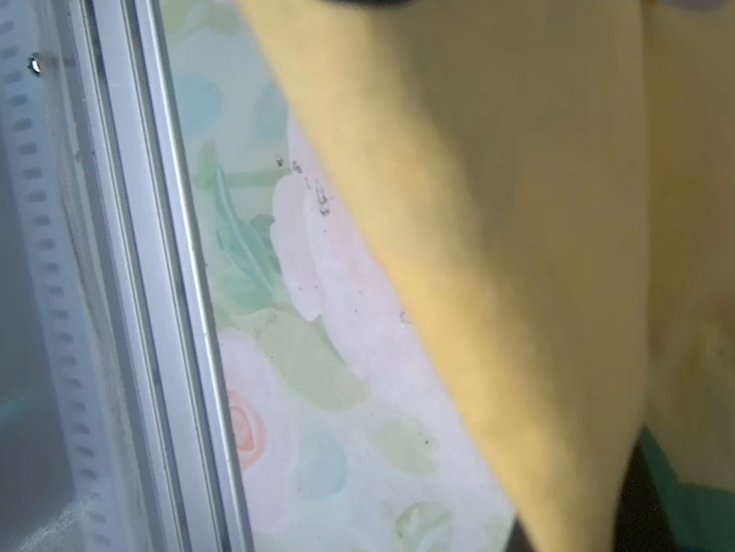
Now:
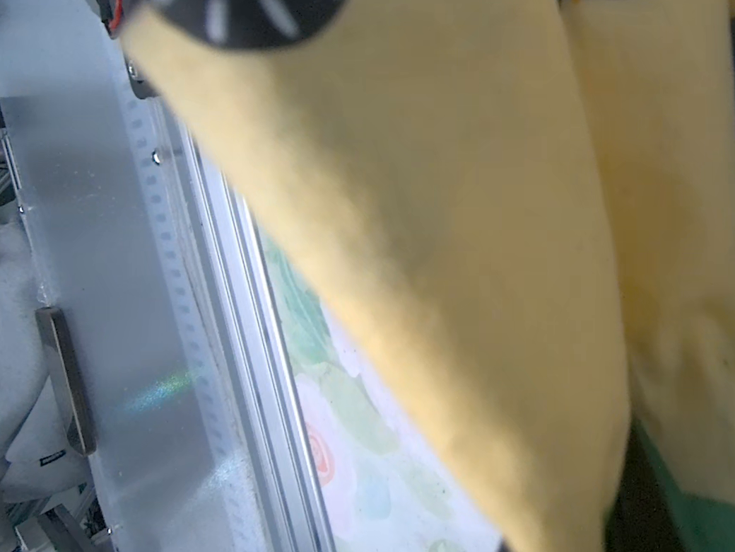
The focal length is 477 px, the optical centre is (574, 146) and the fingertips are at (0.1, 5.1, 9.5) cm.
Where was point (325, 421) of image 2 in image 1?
[259, 384]
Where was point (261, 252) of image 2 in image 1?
[187, 181]
